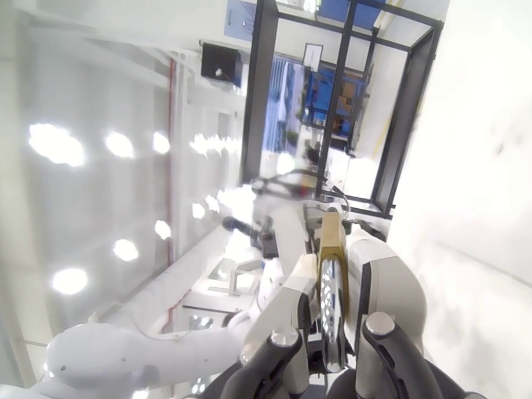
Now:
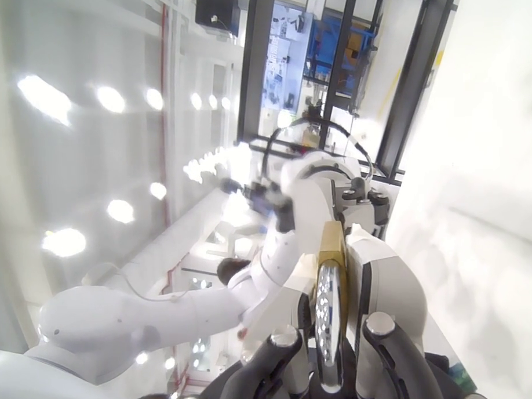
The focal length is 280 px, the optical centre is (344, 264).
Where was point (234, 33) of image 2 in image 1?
[238, 85]
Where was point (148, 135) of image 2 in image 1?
[154, 177]
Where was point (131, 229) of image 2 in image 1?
[134, 267]
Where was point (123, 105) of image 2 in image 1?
[131, 150]
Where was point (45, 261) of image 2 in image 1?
[47, 299]
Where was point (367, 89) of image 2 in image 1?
[362, 132]
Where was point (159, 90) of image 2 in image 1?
[166, 136]
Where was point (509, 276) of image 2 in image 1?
[489, 302]
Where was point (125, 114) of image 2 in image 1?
[132, 159]
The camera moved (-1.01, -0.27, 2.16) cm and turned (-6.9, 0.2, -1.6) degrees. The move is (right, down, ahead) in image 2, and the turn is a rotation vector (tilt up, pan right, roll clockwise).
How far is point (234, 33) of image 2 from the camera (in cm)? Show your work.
In image 1: (238, 85)
Lens distortion: too large to triangulate
Depth: about 328.6 cm
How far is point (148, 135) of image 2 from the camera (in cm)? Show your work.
In image 1: (154, 177)
Lens distortion: too large to triangulate
Depth: about 441.9 cm
